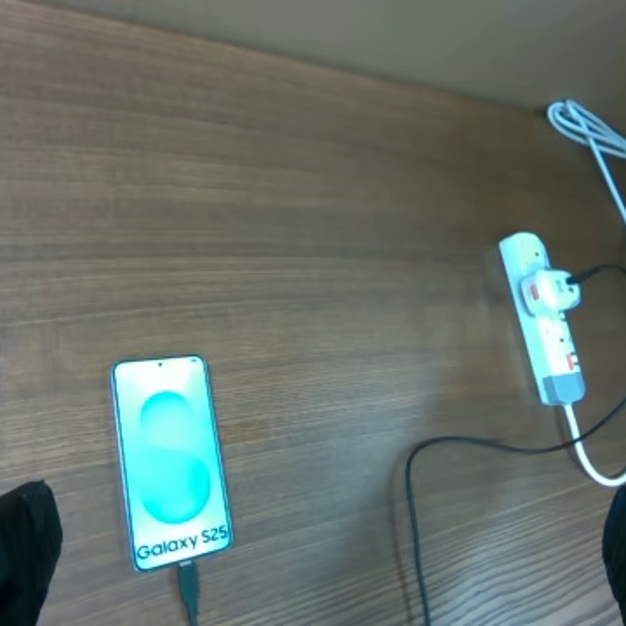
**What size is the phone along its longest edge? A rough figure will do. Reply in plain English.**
144mm, roughly.

